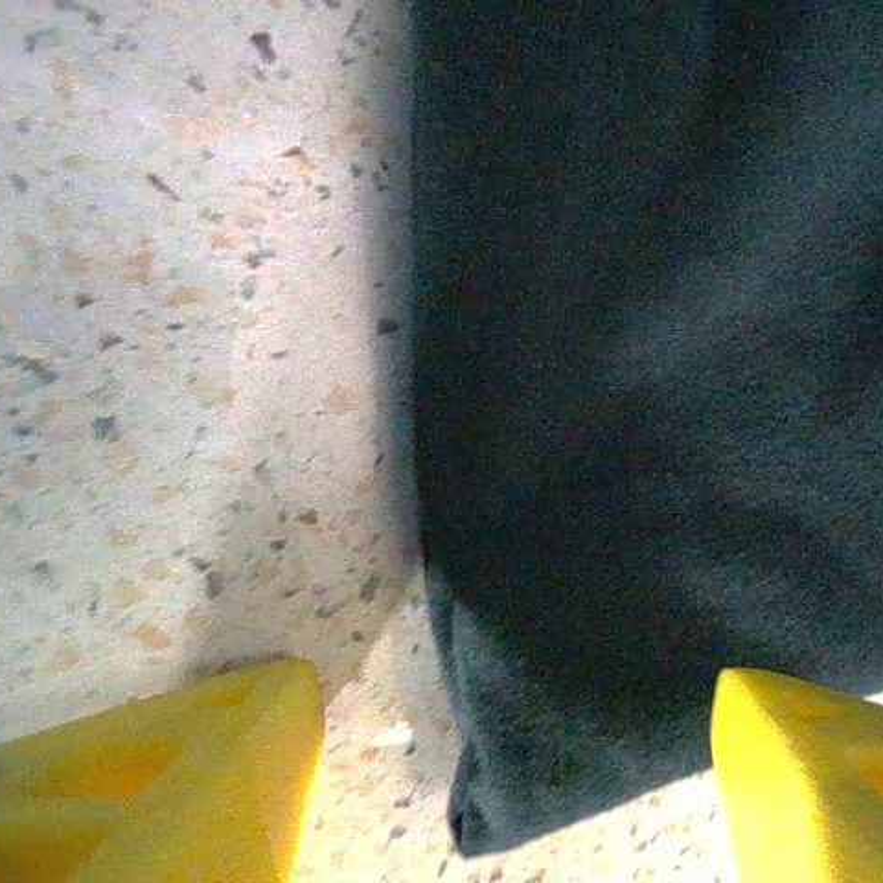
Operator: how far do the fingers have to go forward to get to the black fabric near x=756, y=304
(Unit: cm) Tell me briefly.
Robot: 4.5 cm in the pointing direction.
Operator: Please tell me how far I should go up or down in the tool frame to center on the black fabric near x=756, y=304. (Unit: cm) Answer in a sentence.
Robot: Go 4.0 cm up.
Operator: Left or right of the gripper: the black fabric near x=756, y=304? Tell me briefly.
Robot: Right, no doubt.
